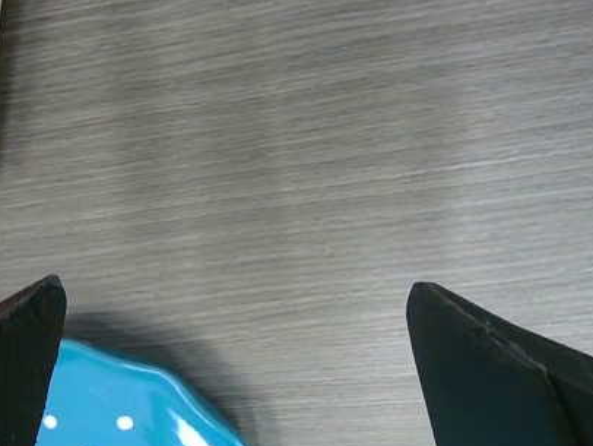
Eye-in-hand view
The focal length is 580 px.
measured depth of the surface at <440, 421>: 13.1 cm
the surface at <565, 9>-to-surface at <218, 316> depth gap: 3.8 cm
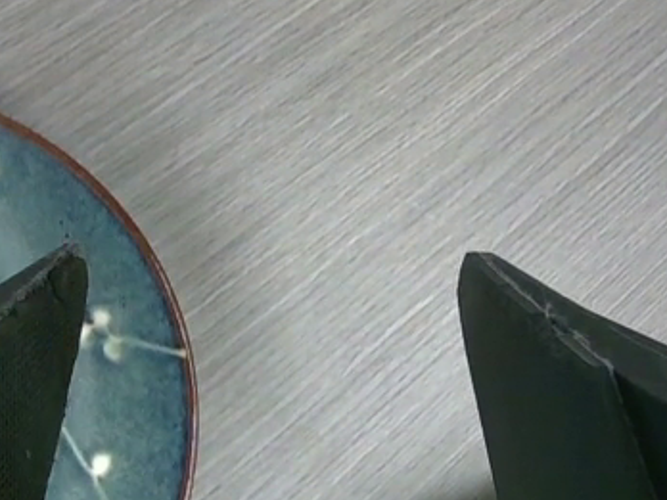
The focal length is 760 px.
measured depth of the surface at <286, 66>: 28.0 cm
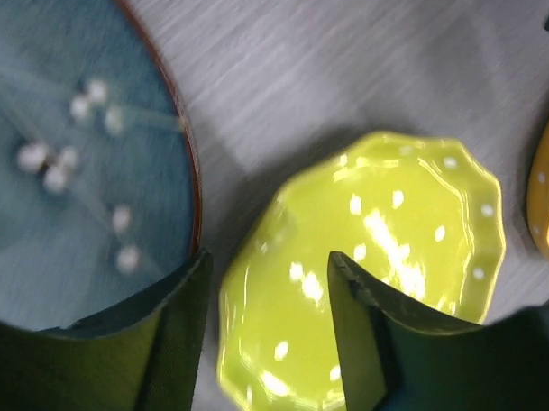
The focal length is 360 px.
measured depth of the surface at <371, 278>: 10.7 cm
